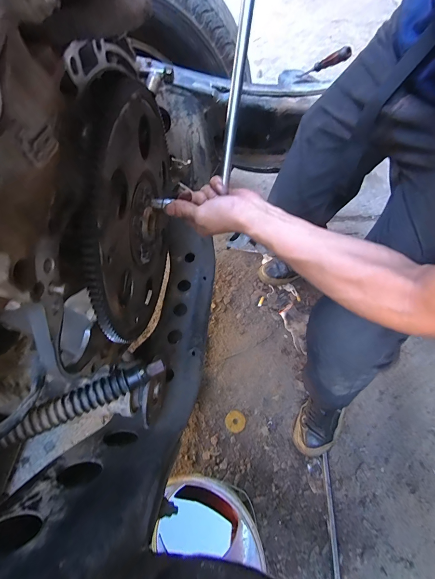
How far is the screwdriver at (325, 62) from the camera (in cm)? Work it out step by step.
Opposite edges: (299, 78), (351, 48)
Real span parallel to the image plane ≈ 15.5 cm
Span in pixels = √((351 - 299)² + (78 - 48)²) = 60 px
Focal length ≈ 280 px
Depth = focal length · real span / span in pixels = 280 · 15.5 / 60 = 72.3 cm
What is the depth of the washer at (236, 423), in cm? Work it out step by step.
Opposite edges: (235, 409), (235, 434)
Real span parallel to the image plane ≈ 7.1 cm
Span in pixels = 434 - 409 = 25 px
Depth = focal length · real span / span in pixels = 280 · 7.1 / 25 = 79.5 cm
